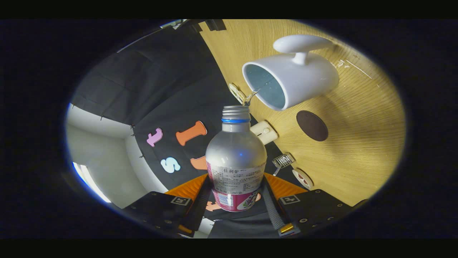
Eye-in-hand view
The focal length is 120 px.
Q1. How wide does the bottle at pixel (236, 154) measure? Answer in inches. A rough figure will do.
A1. approximately 2 inches

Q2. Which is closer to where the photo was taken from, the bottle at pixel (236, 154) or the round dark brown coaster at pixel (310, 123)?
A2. the bottle

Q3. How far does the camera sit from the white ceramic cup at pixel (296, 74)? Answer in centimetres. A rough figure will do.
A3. approximately 6 centimetres

